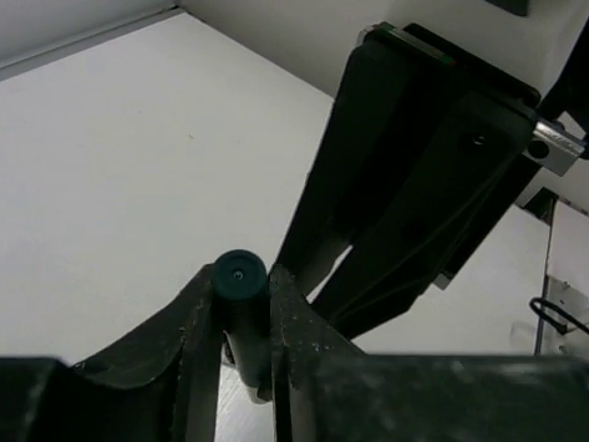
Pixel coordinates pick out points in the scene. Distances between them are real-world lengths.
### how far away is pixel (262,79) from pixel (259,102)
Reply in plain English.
Somewhere around 0.069 meters.

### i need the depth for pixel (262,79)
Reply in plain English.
0.773 meters or so.

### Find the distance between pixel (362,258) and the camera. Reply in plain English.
It's 0.170 meters away.

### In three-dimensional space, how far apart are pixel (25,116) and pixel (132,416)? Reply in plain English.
Close to 0.591 meters.

